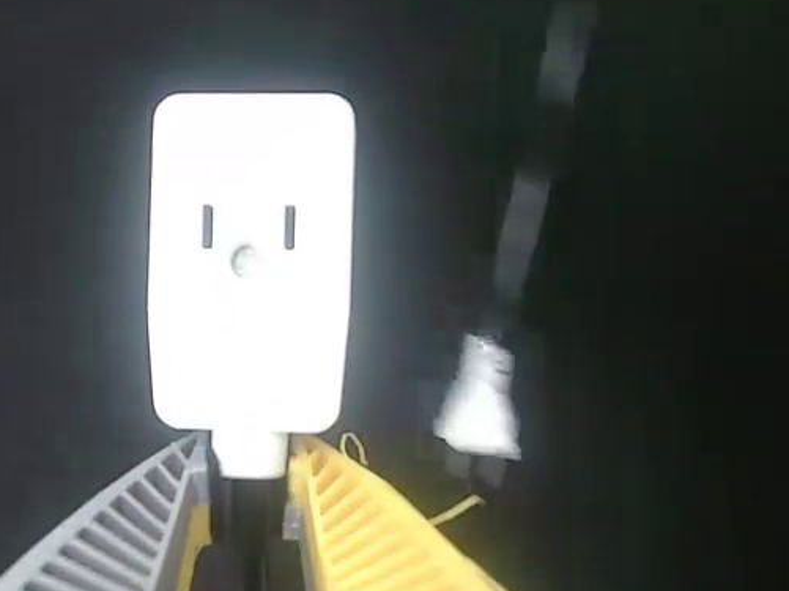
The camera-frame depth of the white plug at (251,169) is 0.113 m.
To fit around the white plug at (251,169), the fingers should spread 0.032 m.
